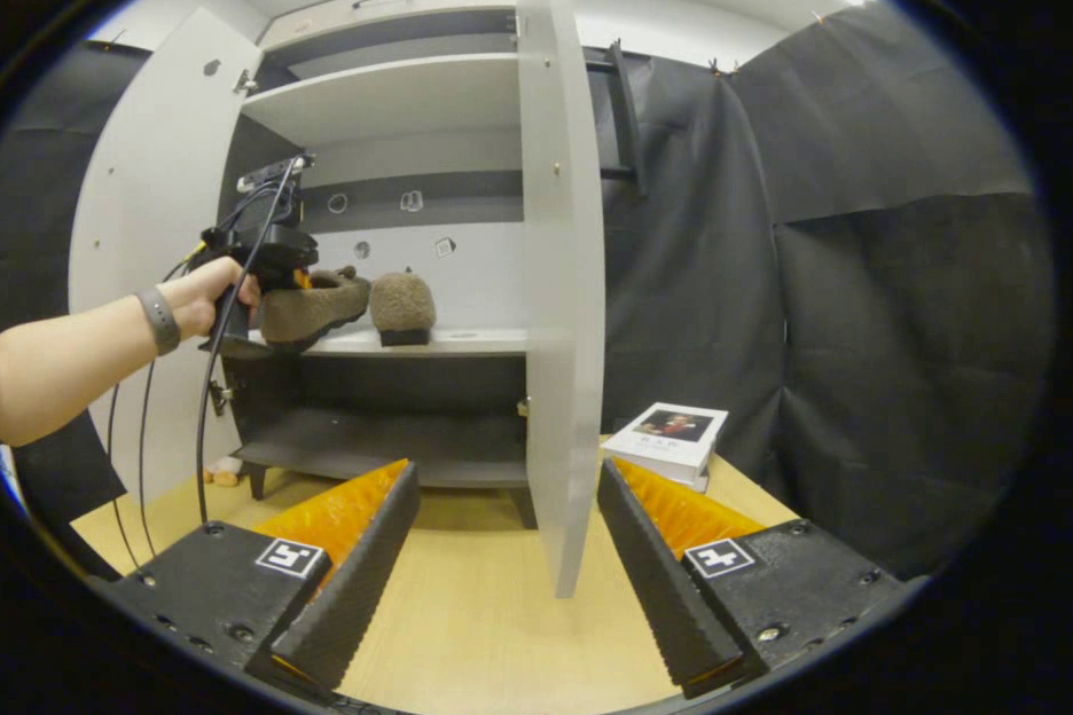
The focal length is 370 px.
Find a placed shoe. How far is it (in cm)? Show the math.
Location: (402, 307)
Endpoints: (370, 315), (433, 303)
Span in pixels = √((433 - 370)² + (315 - 303)²) = 64 px
True span ≈ 6.8 cm
Distance from the camera = focal length × true span / span in pixels = 370 × 6.8 / 64 = 39.3 cm
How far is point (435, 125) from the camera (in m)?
0.625
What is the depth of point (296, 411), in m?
0.612
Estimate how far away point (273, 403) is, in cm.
56.4
